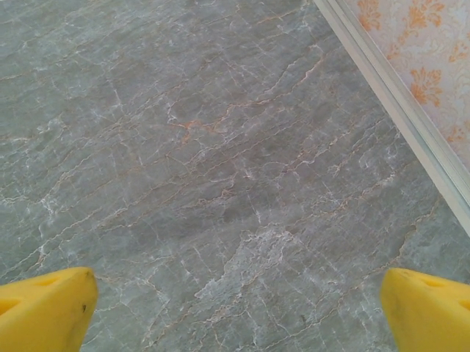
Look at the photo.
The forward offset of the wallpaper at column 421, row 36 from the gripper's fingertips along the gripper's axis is 0.311m.
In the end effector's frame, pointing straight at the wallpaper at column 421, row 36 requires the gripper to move up.
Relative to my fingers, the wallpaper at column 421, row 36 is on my right.
